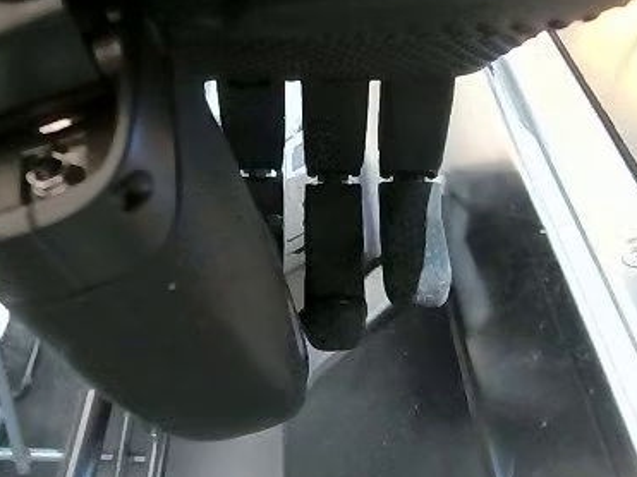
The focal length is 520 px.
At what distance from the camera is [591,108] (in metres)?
0.167

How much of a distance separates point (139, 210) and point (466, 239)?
0.427ft

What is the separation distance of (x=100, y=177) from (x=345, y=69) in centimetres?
4.0

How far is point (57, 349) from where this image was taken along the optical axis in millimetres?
60

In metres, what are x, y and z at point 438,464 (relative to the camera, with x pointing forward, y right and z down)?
(0.124, 0.028, 0.054)

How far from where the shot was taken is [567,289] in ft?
0.445

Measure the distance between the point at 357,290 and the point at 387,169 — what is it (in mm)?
30

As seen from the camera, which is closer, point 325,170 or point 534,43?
point 325,170

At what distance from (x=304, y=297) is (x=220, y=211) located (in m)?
0.075

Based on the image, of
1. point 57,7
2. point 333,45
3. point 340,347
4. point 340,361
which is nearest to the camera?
point 57,7

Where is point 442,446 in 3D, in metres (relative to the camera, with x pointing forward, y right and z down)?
(0.133, 0.031, 0.053)

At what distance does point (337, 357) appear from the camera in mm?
171

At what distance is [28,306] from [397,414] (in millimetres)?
117

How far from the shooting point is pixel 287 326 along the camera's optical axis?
0.270 ft

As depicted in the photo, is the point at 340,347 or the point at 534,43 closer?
the point at 340,347

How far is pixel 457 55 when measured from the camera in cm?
7.1

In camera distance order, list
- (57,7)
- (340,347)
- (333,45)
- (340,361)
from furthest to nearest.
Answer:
1. (340,361)
2. (340,347)
3. (333,45)
4. (57,7)

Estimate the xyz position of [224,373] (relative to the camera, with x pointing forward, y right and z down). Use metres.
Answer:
(0.072, -0.014, 0.019)

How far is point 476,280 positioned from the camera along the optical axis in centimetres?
15.4

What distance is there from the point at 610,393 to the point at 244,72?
4.05 inches

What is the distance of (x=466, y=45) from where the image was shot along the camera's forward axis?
0.224 ft

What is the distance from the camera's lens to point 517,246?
0.152 meters

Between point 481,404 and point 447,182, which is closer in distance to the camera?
point 481,404
